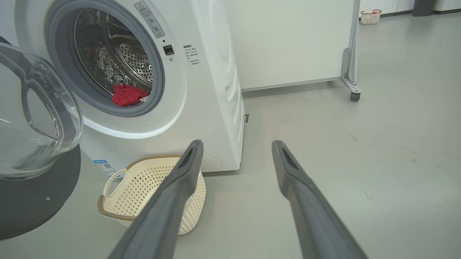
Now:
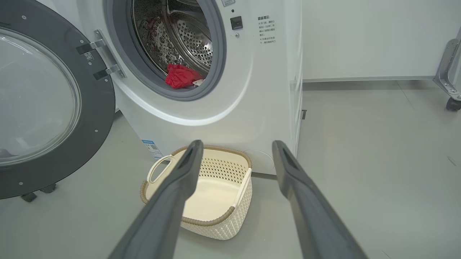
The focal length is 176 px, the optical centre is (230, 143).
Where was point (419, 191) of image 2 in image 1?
[332, 165]
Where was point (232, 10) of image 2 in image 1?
[164, 41]
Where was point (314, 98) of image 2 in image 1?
[255, 103]
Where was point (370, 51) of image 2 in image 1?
[290, 62]
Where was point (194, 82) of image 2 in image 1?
[141, 99]
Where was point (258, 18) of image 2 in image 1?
[184, 47]
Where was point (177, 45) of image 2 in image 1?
[122, 67]
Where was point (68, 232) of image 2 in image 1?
out of view
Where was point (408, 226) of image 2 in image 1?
[325, 191]
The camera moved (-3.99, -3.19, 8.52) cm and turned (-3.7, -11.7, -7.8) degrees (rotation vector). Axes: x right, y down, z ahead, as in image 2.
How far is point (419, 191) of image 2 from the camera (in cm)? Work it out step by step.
Same point in image 1: (332, 165)
Lens distortion: too large to triangulate
Estimated depth ≈ 42.6 cm
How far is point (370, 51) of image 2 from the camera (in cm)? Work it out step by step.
Same point in image 1: (290, 62)
Lens distortion: too large to triangulate
Estimated depth ≈ 72.5 cm
